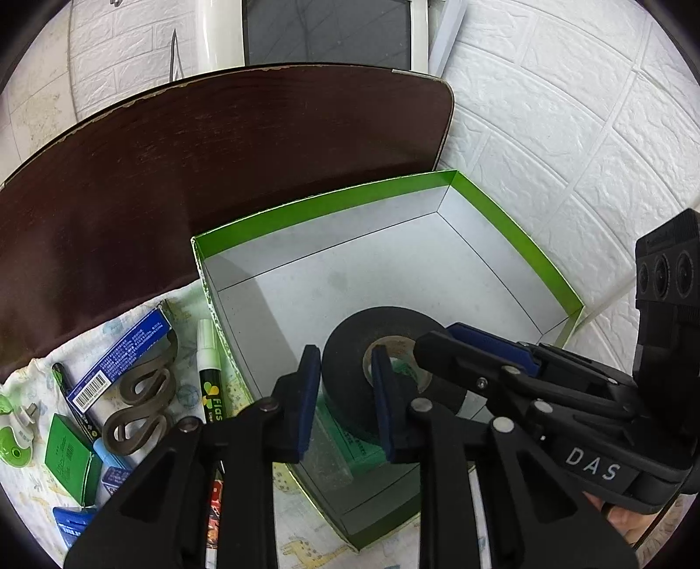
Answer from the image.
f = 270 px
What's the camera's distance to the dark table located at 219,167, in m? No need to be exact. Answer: 0.14
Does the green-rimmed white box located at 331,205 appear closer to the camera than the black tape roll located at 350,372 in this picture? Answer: No
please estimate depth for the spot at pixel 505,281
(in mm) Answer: 270
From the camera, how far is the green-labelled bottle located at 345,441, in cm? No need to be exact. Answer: 12
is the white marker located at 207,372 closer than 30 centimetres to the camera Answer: Yes
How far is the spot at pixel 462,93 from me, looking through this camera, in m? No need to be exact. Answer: 0.21
